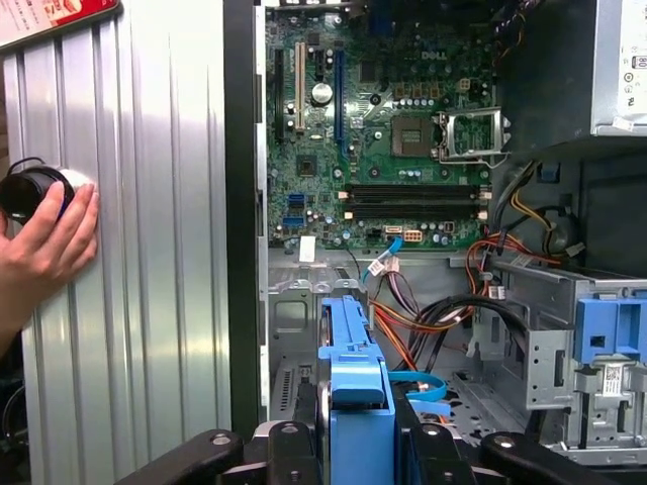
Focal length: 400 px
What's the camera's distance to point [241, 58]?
10.1 in

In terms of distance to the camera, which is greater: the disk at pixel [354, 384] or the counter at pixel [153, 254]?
the counter

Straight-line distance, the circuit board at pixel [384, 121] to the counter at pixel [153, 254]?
11.3 in

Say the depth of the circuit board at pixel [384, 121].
16.5 in

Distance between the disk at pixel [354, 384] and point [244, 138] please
7.3 in

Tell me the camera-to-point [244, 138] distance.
10.3 in

